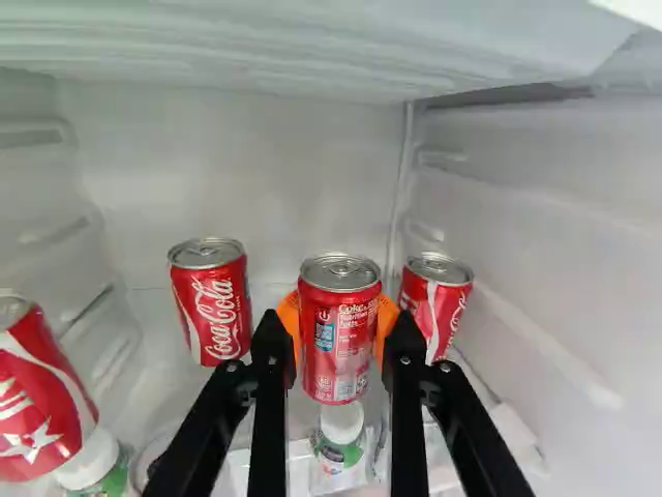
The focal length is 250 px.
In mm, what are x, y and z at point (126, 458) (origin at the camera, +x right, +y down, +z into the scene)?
(-178, 165, 198)

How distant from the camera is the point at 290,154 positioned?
0.999 feet

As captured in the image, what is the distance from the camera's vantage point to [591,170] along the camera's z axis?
14.0cm

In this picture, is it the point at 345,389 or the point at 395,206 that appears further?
the point at 395,206

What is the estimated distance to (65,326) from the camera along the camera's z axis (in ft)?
0.770

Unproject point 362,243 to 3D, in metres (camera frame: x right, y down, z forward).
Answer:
(0.033, -0.023, 0.375)

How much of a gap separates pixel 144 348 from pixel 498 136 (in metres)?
0.509

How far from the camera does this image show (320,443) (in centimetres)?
22.6

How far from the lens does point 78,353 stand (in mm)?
252

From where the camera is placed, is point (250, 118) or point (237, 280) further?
point (250, 118)

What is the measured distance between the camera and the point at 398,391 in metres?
0.111

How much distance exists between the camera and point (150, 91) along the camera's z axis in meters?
0.250

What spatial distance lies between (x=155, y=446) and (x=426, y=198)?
350mm

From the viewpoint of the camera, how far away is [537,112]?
0.552 feet

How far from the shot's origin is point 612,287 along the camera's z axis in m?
0.133

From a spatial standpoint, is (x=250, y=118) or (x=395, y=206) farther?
(x=395, y=206)

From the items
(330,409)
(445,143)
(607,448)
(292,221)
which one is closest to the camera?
(607,448)

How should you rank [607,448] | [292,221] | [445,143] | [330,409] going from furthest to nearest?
[292,221], [445,143], [330,409], [607,448]

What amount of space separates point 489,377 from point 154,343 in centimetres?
43.6

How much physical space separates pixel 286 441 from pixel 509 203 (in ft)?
0.709

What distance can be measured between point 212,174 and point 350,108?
0.184 meters

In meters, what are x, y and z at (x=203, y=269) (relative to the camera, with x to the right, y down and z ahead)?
(-0.099, 0.008, 0.178)

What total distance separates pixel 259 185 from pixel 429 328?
0.256 m
